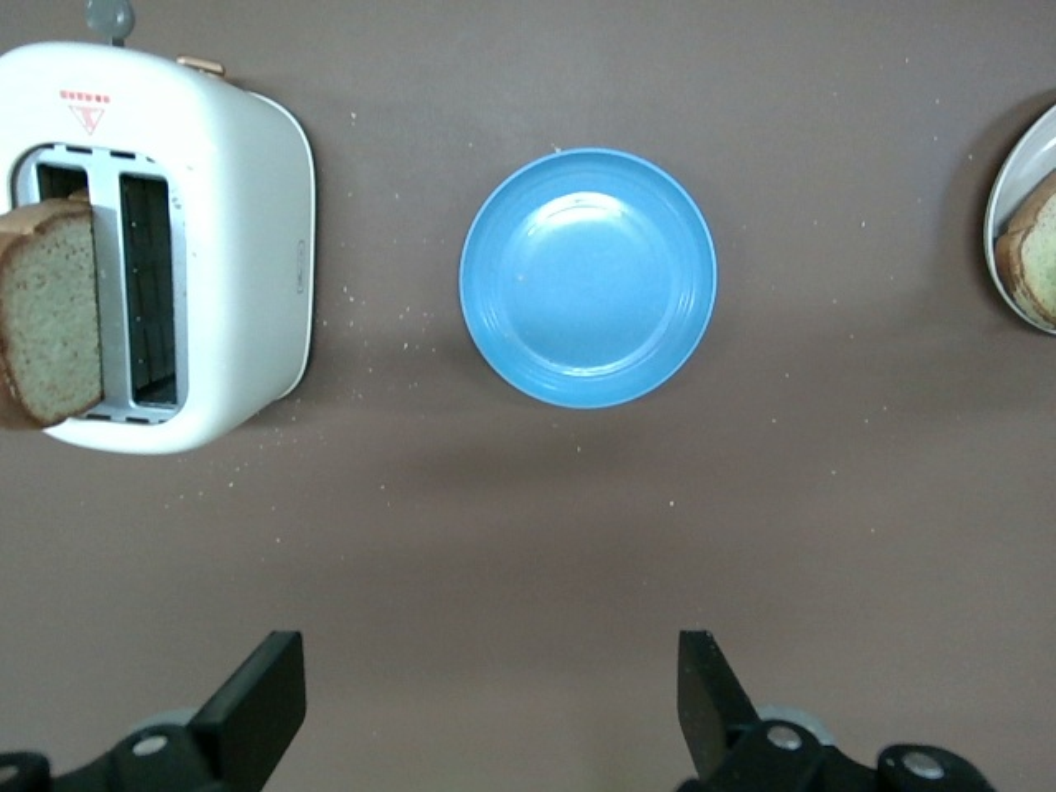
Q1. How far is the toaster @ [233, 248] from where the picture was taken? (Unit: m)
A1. 0.36 metres

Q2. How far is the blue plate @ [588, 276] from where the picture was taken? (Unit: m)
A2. 0.51 metres

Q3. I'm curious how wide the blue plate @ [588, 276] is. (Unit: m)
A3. 0.20 metres

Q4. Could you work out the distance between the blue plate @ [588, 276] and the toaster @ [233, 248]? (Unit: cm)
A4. 26 centimetres

